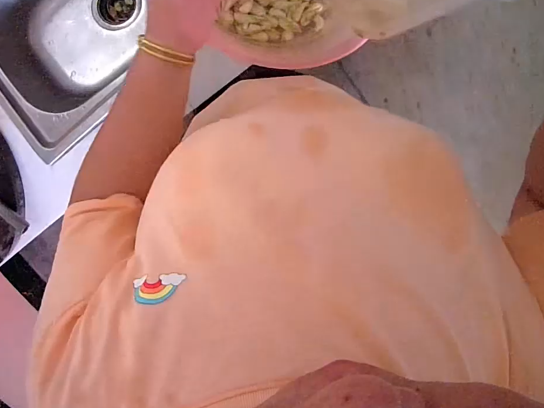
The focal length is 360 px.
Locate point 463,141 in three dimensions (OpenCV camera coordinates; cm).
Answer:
(84.0, -22.3, 137.6)

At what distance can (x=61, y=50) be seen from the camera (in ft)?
2.03

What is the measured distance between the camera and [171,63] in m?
0.34

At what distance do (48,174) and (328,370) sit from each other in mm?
619

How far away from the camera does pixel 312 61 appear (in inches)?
17.72

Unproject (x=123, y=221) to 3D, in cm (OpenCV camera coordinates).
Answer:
(-12.9, 1.8, 29.7)

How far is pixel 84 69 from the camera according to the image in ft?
2.13

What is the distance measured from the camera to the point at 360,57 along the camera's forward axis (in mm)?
1405

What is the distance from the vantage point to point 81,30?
24.20 inches

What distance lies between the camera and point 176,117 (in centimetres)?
36.0

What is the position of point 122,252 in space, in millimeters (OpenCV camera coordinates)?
(-114, 40, 260)

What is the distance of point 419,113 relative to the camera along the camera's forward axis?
145.6 cm

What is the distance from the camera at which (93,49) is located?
0.64 m
